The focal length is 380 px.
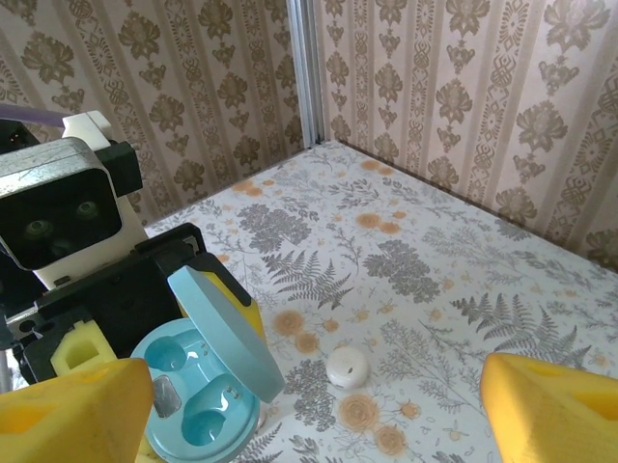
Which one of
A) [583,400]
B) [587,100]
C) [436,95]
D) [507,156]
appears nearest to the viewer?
[583,400]

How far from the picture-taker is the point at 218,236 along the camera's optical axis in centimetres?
65.8

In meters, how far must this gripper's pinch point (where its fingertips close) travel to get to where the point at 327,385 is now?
0.366

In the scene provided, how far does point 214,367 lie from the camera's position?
0.141 metres

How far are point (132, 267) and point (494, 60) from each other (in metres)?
0.556

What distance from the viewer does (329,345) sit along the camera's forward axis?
0.471 meters

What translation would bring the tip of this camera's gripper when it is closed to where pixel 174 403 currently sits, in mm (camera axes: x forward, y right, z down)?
(37, -49, 25)

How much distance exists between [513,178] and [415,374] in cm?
35.3

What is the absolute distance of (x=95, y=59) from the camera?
600 millimetres

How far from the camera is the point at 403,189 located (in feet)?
2.320

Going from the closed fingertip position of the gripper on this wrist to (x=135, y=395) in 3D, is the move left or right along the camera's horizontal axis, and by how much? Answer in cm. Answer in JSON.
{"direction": "left", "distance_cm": 4.2}

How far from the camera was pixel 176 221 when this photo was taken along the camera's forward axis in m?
0.704

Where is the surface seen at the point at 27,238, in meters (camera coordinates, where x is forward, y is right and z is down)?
(0.130, -0.099, 0.003)

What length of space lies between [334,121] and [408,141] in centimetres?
22.2

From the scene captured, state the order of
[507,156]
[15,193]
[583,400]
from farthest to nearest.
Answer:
1. [507,156]
2. [15,193]
3. [583,400]

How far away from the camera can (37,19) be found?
53.7 cm

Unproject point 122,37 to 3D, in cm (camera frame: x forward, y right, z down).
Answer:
(60.9, -31.0, -31.7)

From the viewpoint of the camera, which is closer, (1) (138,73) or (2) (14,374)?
(2) (14,374)

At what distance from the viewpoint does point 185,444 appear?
0.121 meters

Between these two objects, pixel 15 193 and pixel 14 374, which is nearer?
pixel 15 193

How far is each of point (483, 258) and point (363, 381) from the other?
0.270 meters

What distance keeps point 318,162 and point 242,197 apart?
18.4cm

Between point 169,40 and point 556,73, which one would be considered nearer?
point 556,73

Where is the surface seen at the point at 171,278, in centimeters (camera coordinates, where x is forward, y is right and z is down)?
(13.3, -5.0, 1.7)

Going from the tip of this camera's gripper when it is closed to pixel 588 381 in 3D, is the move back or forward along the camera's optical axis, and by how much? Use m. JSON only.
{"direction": "back", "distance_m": 0.020}

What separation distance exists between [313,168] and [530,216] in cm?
41.6

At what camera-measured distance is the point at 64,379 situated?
0.258 ft
